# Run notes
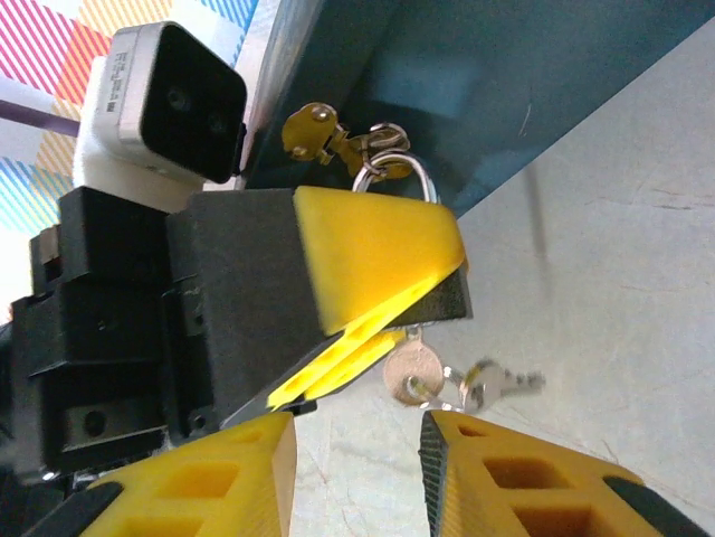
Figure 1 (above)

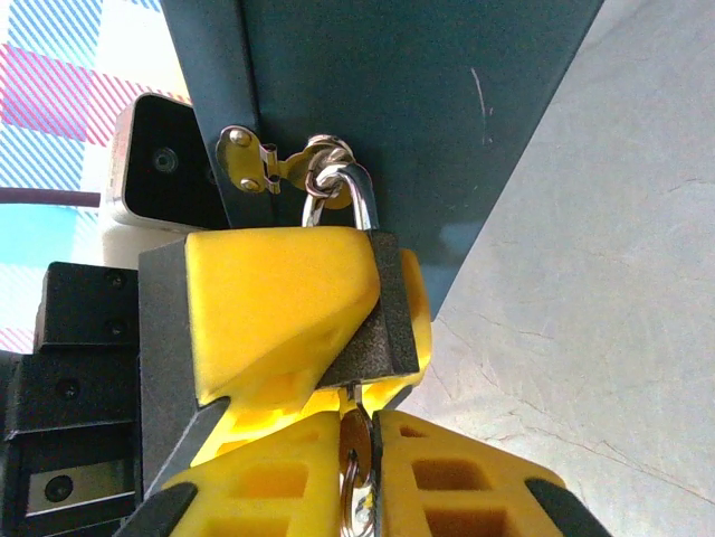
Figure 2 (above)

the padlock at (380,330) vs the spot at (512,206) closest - the padlock at (380,330)
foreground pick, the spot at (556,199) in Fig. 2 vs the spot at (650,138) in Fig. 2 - the spot at (650,138) in Fig. 2
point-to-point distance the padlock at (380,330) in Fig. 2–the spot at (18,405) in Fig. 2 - 3.5 inches
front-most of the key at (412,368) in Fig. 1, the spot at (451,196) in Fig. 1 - the key at (412,368) in Fig. 1
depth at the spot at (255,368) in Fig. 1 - 3.9 inches
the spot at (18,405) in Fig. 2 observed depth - 4.0 inches
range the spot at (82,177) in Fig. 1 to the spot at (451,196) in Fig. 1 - 5.2 inches
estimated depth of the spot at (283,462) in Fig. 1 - 3.2 inches
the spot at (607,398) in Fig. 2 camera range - 5.3 inches
